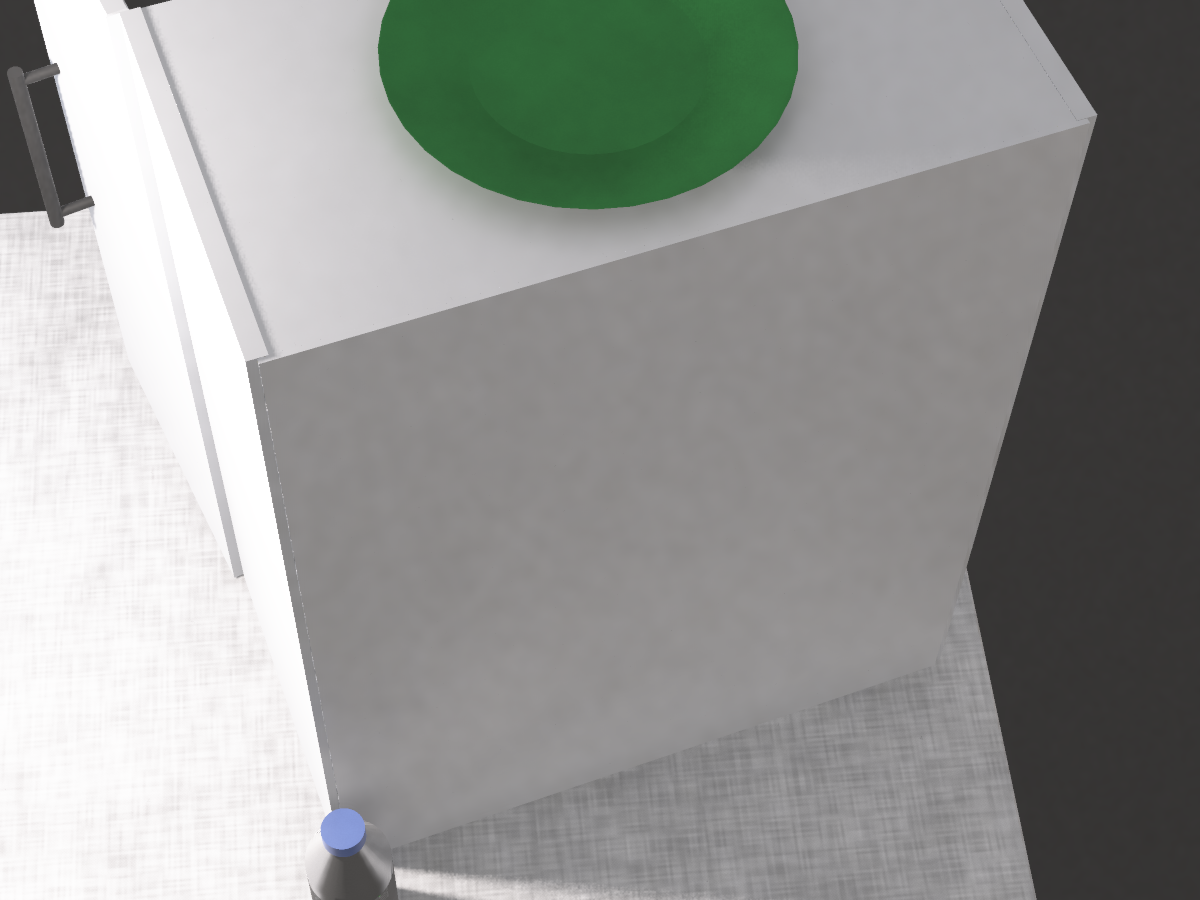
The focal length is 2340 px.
**distance from point (777, 639) to point (1045, 203)? Give it in m. No need to be exact.**
0.5

**Which lies at the greater depth: point (249, 354) or the bottle at (350, 860)?**
bottle at (350, 860)

**point (819, 699) vs point (618, 382), which is further away**
point (819, 699)

**Does the camera see point (625, 151) at a greater distance than point (777, 639)? Yes or no?**
no

**How much is the distance from point (249, 354) to the bottle at (350, 860)? Give it in m. No need to be exact.**
0.5

**Point (159, 360) is how far from the camera? Give it in m. No need to be exact.**
1.8

